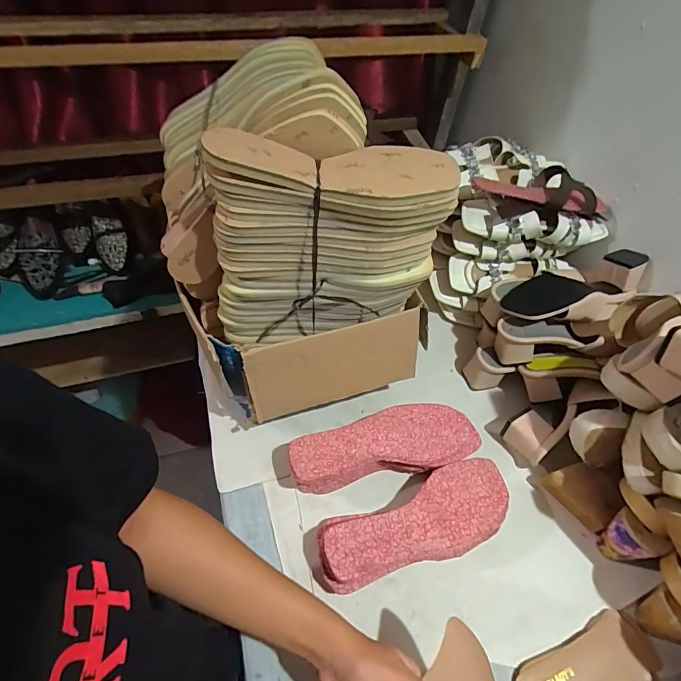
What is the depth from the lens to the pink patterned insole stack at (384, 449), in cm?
57.4
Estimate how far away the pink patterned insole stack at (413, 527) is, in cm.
52.1
